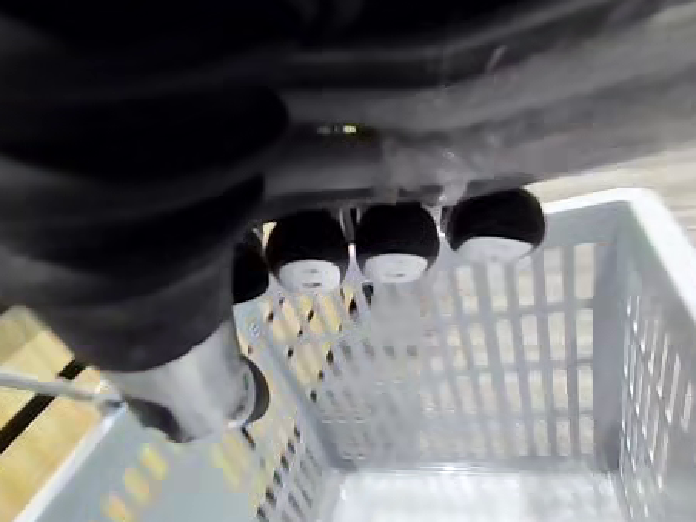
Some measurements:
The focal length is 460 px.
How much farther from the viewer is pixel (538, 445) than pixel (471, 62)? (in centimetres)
25.9 cm
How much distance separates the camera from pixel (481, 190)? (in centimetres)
9.9 cm
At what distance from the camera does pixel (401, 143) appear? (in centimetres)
8.2 cm
